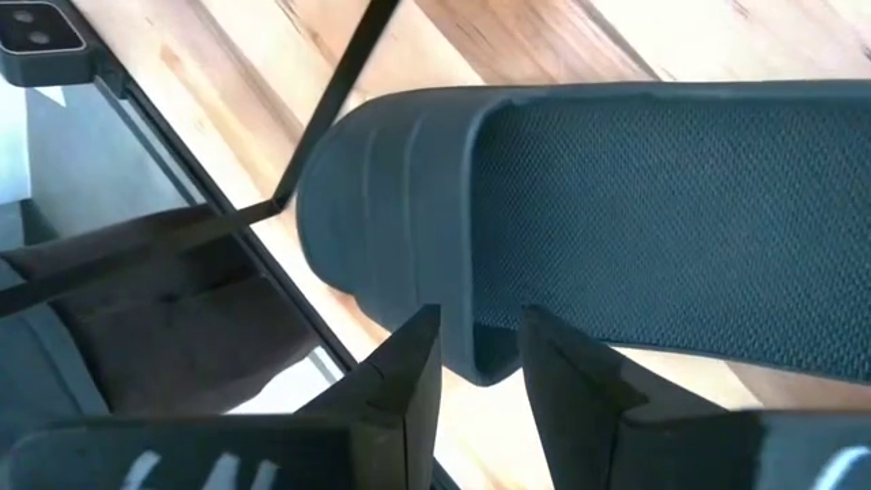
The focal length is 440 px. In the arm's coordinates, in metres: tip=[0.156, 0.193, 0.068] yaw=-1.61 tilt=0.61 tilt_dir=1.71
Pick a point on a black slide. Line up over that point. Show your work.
Black slide: pixel (653, 217)
Going straight down, the gripper lands at: (571, 236)
Error right in the picture ≈ 0.024 m
Error up in the picture ≈ 0.011 m
Picture right, in the arm's axes = (cos(yaw), sin(yaw)) = (cos(-1.61), sin(-1.61)) = (-0.039, -0.999)
Picture up, in the arm's axes = (-sin(yaw), cos(yaw)) = (0.999, -0.039)
Move = error right × picture right + error up × picture up = 0.024 × (-0.039, -0.999) + 0.011 × (0.999, -0.039) = (0.010, -0.024) m
New position = tip + move = (0.156, 0.193) + (0.010, -0.024) = (0.166, 0.169) m
Distance to move = √(0.010² + (-0.024)²) = 0.026 m
Lined up before moving (within 0.02 m)? 0.026 ≥ 0.02, so no
